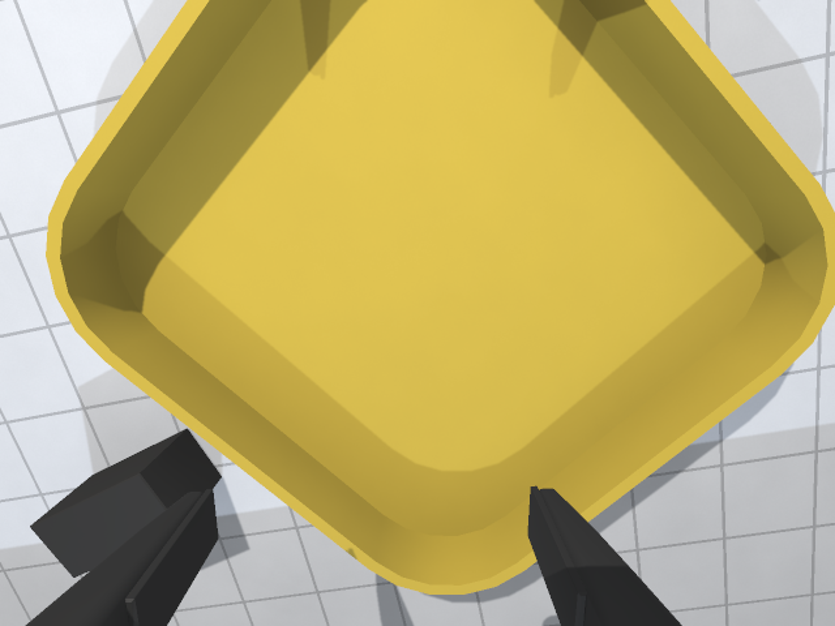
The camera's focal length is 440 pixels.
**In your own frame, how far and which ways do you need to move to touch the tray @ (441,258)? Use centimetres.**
right: 2.4; up: 5.9; forward: 8.8

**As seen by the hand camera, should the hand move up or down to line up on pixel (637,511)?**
down

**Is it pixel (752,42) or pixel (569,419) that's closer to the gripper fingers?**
pixel (569,419)

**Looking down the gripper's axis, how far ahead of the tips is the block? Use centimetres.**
6.5

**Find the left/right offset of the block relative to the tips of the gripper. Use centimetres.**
left: 11.3

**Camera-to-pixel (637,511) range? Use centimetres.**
22.5

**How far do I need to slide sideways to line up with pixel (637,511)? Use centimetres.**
right: 12.6

